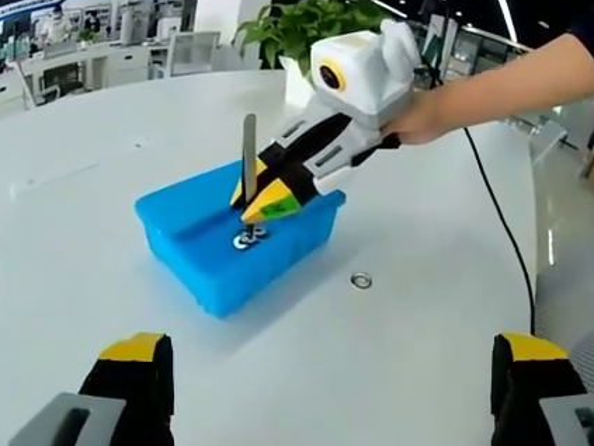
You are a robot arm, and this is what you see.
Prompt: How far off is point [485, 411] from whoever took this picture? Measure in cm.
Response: Roughly 15.5 cm from the viewpoint.

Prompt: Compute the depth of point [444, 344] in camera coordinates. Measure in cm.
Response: 21.0 cm.

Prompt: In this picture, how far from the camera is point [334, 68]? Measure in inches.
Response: Its depth is about 7.7 in.

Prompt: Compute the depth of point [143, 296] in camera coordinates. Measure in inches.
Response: I'd say 8.5 in.

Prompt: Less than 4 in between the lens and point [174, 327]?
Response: Nope.

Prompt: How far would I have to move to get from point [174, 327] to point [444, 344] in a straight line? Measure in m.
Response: About 0.214 m, straight-line.

